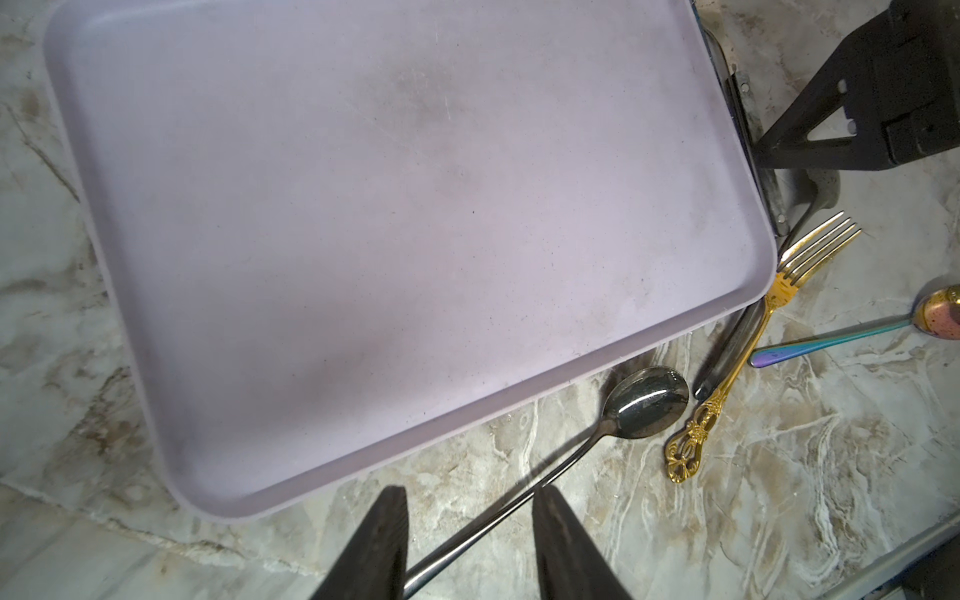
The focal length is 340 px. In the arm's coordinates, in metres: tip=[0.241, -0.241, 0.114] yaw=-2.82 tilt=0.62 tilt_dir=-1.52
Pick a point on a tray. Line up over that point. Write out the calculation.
Tray: at (415, 205)
Where the gripper would land: (444, 424)
Offset right in the image: about -0.018 m
Offset up in the image: about 0.117 m
Image right, in the arm's axes = (cos(yaw), sin(yaw)) = (cos(-2.82), sin(-2.82)) = (-0.949, -0.316)
Image up, in the arm's axes = (-sin(yaw), cos(yaw)) = (0.316, -0.949)
Move = offset right * image right + offset up * image up = -0.018 * (-0.949, -0.316) + 0.117 * (0.316, -0.949) = (0.054, -0.105) m
Target = tip + move = (0.241, -0.241) + (0.054, -0.105) = (0.295, -0.346) m
Distance to move = sqrt(0.054^2 + (-0.105)^2) = 0.118 m
Lined up already (within 0.02 m)? 0.118 >= 0.02, so no
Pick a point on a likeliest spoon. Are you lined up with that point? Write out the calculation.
Likeliest spoon: at (645, 405)
Where the gripper would land: (444, 424)
Offset right in the image: about 0.116 m
Offset up in the image: about 0.008 m
Image right, in the arm's axes = (cos(yaw), sin(yaw)) = (cos(-2.82), sin(-2.82)) = (-0.949, -0.316)
Image up, in the arm's axes = (-sin(yaw), cos(yaw)) = (0.316, -0.949)
Move = offset right * image right + offset up * image up = 0.116 * (-0.949, -0.316) + 0.008 * (0.316, -0.949) = (-0.108, -0.044) m
Target = tip + move = (0.241, -0.241) + (-0.108, -0.044) = (0.133, -0.285) m
Distance to move = sqrt((-0.108)^2 + (-0.044)^2) = 0.117 m
Lined up (within 0.02 m)? 0.117 >= 0.02, so no
